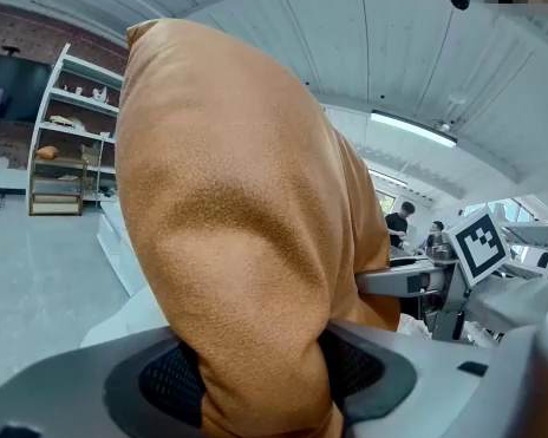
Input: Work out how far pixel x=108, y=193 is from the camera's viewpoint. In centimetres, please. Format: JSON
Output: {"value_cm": 207.9}
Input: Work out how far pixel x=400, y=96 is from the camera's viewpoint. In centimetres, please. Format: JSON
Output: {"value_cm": 183.6}
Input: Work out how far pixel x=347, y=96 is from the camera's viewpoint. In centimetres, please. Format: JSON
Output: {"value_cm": 238.3}
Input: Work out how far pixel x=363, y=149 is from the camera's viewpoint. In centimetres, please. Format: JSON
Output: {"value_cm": 399.4}
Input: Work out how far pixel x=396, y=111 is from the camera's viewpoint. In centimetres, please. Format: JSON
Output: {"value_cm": 212.9}
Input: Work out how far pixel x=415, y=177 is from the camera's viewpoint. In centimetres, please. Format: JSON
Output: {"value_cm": 352.2}
